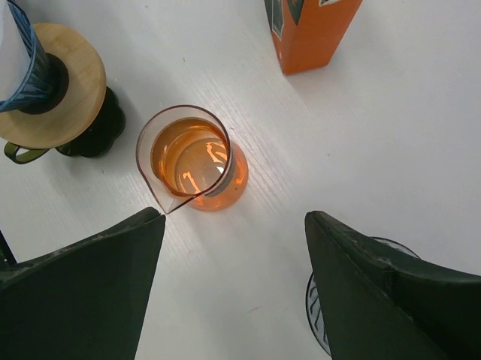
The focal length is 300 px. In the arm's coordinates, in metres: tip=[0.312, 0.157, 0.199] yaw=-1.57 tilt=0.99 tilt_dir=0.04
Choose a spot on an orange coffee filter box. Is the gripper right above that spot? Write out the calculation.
Orange coffee filter box: at (308, 28)
Where the gripper would land: (246, 213)
Offset right in the picture ≈ 0.060 m
Offset up in the picture ≈ 0.168 m
Picture right, in the arm's axes = (cos(yaw), sin(yaw)) = (cos(-1.57), sin(-1.57)) = (0.001, -1.000)
Picture up, in the arm's axes = (-sin(yaw), cos(yaw)) = (1.000, 0.001)
Move = offset right · picture right + offset up · picture up = 0.060 · (0.001, -1.000) + 0.168 · (1.000, 0.001) = (0.168, -0.060) m
Target = tip + move = (0.312, 0.157) + (0.168, -0.060) = (0.480, 0.097) m
Length of the move = √(0.168² + (-0.060)²) = 0.178 m
Lined up (within 0.02 m)? 0.178 ≥ 0.02, so no
